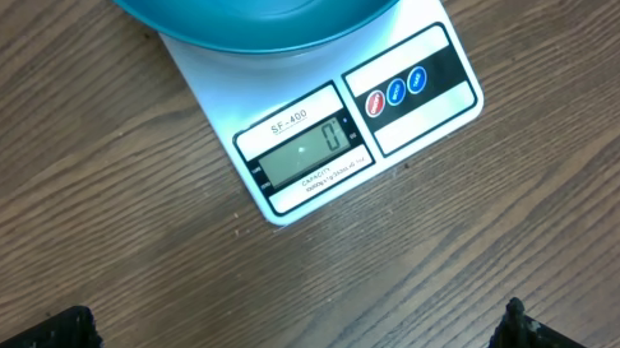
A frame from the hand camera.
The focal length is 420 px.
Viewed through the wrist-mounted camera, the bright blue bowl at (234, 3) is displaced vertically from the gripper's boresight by 62 millimetres up.
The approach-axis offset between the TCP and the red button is 170 millimetres.
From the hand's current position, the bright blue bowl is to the left.
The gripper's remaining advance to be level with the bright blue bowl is 171 millimetres.
